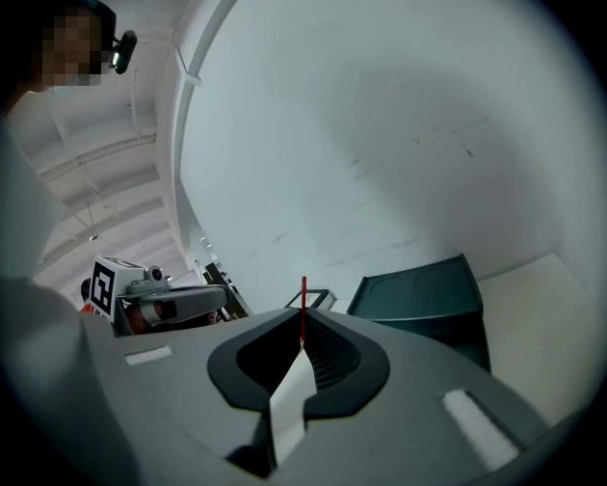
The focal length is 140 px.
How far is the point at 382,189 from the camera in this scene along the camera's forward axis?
0.262 metres

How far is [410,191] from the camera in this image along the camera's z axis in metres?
0.231

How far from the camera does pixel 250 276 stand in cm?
88.1

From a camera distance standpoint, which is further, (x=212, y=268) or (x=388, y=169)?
(x=212, y=268)

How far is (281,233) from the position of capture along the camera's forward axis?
514 mm

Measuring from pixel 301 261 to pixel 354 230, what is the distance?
9.30 inches

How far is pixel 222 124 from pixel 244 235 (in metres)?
0.527

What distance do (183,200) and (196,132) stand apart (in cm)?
134.6

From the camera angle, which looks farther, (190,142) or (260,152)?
(190,142)

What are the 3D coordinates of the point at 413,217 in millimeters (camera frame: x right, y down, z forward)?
(219, -50, 246)

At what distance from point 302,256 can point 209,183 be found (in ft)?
2.407

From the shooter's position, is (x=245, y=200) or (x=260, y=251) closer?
(x=245, y=200)

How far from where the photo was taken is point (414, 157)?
0.201m

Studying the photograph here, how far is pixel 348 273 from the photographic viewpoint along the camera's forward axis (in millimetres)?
404

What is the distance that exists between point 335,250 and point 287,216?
187mm

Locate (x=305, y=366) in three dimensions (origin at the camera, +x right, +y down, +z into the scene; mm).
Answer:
(5, 291, 283)

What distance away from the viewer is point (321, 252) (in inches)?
17.12

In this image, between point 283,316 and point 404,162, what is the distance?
308mm

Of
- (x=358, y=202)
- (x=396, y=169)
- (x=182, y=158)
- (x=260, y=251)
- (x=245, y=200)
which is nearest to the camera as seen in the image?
(x=396, y=169)

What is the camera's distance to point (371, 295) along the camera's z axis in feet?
0.980

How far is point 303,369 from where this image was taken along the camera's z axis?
10.97 inches

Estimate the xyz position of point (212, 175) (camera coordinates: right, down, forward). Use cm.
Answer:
(-51.0, -37.1, 69.1)

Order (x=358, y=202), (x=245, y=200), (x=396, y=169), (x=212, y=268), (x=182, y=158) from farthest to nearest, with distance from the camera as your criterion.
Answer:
(x=212, y=268)
(x=182, y=158)
(x=245, y=200)
(x=358, y=202)
(x=396, y=169)
